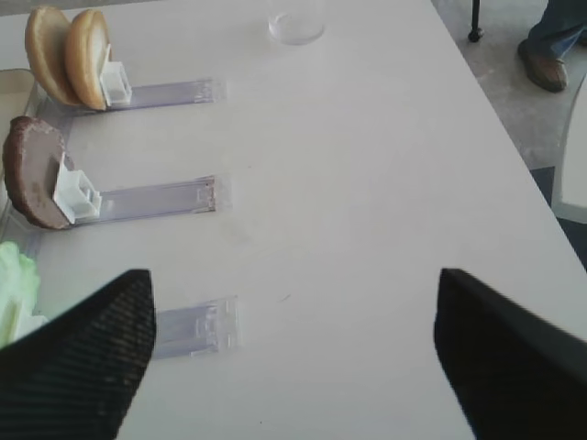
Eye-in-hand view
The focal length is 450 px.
**Question:** need to line up on the bun at pixel x=86, y=43, how much each way
Answer in mm.
**Answer:** left 187, then up 54

**Question:** how far do the fingers have to go forward to get to the bun at pixel x=86, y=43
Answer in mm. Just the number.
**Answer:** 331

